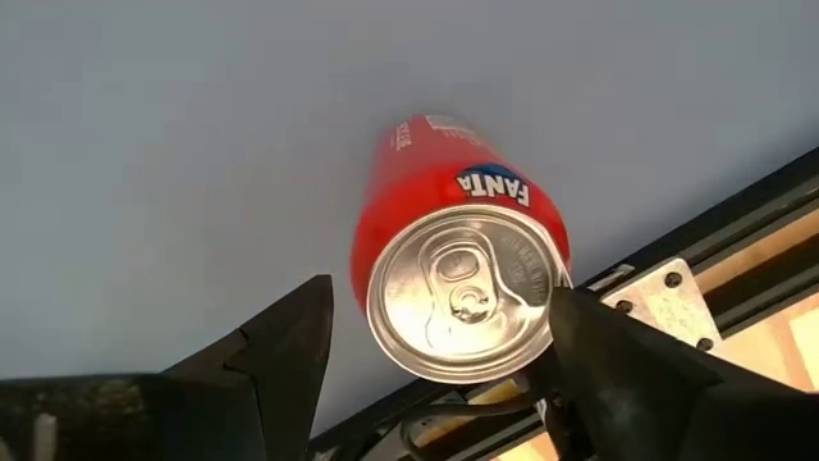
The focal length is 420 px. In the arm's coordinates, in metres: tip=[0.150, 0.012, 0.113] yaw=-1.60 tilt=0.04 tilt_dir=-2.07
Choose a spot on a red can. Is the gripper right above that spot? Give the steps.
Red can: pixel (454, 277)
Where the gripper would land: (453, 300)
Error right in the picture ≈ 0.000 m
Error up in the picture ≈ 0.007 m
Picture right, in the arm's axes = (cos(yaw), sin(yaw)) = (cos(-1.60), sin(-1.60)) = (-0.029, -1.000)
Picture up, in the arm's axes = (-sin(yaw), cos(yaw)) = (1.000, -0.029)
Move = error right × picture right + error up × picture up = 0.000 × (-0.029, -1.000) + 0.007 × (1.000, -0.029) = (0.007, 0.000) m
Target = tip + move = (0.150, 0.012) + (0.007, 0.000) = (0.157, 0.012) m
Distance to move = √(0.007² + 0.000²) = 0.007 m
Lined up (within 0.02 m)? 0.007 < 0.02, so yes
